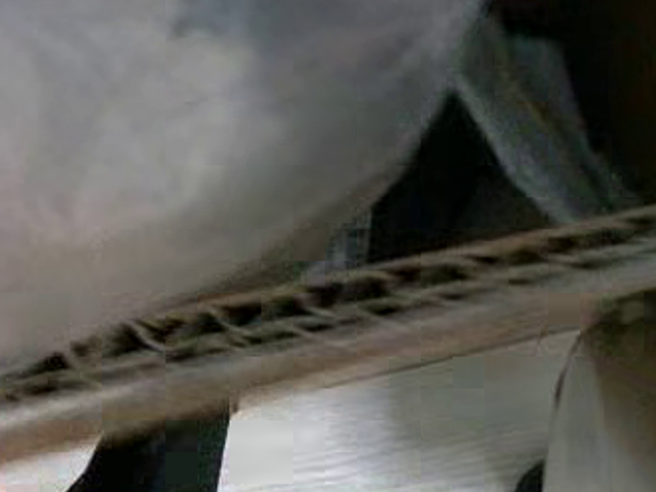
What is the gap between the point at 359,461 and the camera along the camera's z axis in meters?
0.508

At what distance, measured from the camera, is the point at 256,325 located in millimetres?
84

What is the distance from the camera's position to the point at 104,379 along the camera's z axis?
8.1 cm

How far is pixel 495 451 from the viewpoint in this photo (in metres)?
0.505

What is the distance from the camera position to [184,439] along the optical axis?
8.6 cm

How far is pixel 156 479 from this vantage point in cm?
8.1

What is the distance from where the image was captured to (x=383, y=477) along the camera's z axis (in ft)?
1.663

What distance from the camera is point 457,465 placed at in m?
0.505
